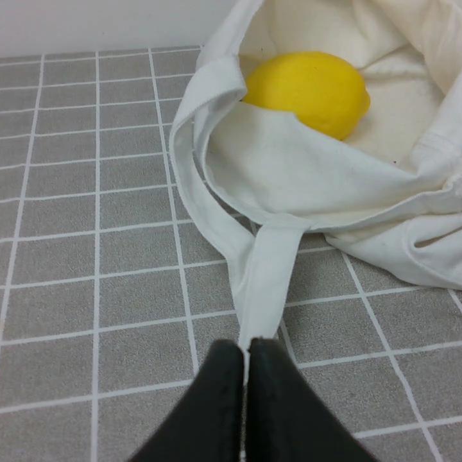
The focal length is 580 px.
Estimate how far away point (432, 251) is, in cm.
29.6
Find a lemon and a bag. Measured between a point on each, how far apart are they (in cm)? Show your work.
Lemon: at (306, 84), depth: about 35.0 cm
Bag: at (398, 188), depth: about 29.2 cm
Offset across the image: about 7.8 cm
Depth offset = 35.0 - 29.2 = 5.8 cm
Straight-line distance = sqrt(offset across the image^2 + depth offset^2) = sqrt(7.8^2 + 5.8^2) = 9.7 cm
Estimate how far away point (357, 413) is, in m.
0.260
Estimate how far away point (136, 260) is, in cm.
32.9
